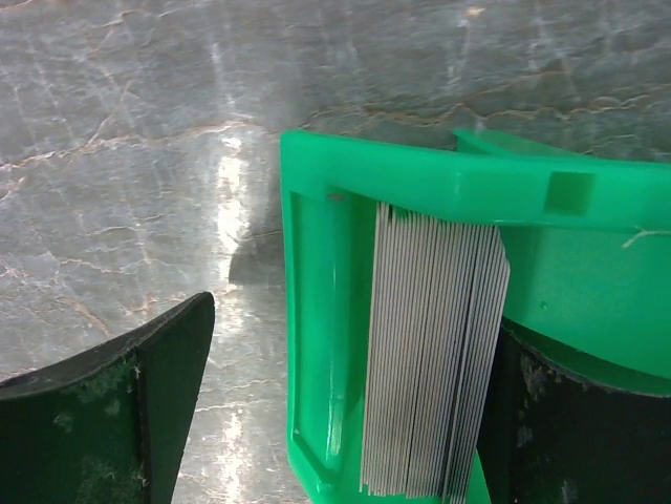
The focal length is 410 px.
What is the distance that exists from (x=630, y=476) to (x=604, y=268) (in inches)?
3.60

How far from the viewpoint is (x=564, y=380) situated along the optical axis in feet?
0.246

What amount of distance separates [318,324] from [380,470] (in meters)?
0.041

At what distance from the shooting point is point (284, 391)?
0.593 feet

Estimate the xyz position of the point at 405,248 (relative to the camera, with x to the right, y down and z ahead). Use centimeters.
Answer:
(1.6, -0.1, 9.2)

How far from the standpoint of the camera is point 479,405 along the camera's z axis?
0.103 metres

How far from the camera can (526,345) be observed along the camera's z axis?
9.3 centimetres

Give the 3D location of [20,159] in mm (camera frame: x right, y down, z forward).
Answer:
(-120, -36, 156)

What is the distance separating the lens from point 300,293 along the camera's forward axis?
121 mm

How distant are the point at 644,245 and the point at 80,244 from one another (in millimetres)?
208

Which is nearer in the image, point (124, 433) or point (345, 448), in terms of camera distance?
point (124, 433)

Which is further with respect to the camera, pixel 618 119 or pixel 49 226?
pixel 49 226

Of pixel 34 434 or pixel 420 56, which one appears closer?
pixel 34 434

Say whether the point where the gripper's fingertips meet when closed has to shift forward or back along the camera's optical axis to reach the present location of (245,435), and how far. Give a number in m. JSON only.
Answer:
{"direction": "forward", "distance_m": 0.043}

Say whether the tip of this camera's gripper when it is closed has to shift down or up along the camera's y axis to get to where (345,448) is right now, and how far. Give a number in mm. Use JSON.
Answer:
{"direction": "down", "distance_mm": 40}

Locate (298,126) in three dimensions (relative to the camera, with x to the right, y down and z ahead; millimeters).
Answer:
(-12, -43, 140)

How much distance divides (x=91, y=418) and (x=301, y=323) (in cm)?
6.0

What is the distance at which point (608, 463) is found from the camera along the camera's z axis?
6.5 cm

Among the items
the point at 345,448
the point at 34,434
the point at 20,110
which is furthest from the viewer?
the point at 20,110

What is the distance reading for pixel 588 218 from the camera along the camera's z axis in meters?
0.078

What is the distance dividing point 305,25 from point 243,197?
61mm

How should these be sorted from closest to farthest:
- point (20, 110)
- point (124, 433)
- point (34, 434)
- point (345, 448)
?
point (34, 434) → point (124, 433) → point (345, 448) → point (20, 110)

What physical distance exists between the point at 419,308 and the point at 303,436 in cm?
7.0

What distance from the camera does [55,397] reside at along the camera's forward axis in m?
0.066

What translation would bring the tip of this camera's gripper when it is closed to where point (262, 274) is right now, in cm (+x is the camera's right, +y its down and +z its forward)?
(-2.6, -0.9, 1.2)

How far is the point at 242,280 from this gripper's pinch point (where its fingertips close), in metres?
0.037

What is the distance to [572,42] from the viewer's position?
0.400 ft
